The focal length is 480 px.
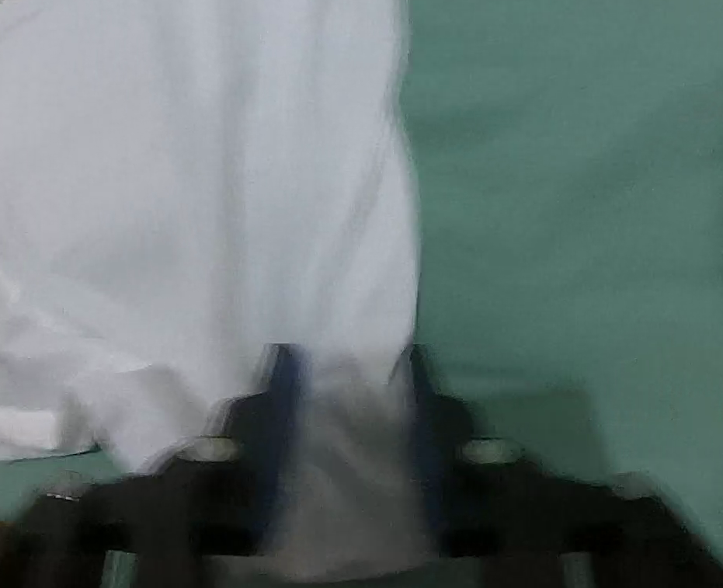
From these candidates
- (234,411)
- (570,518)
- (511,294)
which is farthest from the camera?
(511,294)

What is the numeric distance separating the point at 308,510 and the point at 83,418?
75 millimetres

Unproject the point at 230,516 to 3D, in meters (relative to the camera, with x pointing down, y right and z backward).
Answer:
(0.039, -0.022, -0.074)

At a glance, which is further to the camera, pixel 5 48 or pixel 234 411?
pixel 5 48

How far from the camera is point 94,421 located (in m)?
0.128

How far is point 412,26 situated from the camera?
14.5cm

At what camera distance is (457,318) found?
4.90 inches

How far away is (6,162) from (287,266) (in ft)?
0.447

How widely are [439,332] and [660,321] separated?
0.065 m

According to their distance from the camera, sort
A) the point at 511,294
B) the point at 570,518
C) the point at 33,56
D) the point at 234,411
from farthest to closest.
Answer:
the point at 33,56 > the point at 511,294 > the point at 234,411 > the point at 570,518

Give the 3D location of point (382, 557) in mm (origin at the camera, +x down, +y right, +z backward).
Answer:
(70, 6, -114)

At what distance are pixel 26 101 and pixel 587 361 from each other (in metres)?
0.236

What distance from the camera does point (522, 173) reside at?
0.428 feet

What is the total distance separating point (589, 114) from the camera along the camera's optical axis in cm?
13.2

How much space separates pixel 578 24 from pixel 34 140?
0.216 meters

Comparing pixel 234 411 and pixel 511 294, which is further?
pixel 511 294

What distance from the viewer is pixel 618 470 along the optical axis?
11.1 cm

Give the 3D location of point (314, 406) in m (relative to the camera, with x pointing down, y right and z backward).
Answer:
(0.030, -0.012, -0.126)

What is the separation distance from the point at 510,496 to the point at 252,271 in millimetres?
93

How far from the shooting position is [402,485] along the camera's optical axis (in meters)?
0.119

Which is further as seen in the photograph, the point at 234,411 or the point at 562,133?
the point at 562,133

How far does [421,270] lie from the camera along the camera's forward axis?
0.425 feet

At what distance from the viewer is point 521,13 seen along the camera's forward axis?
142 millimetres
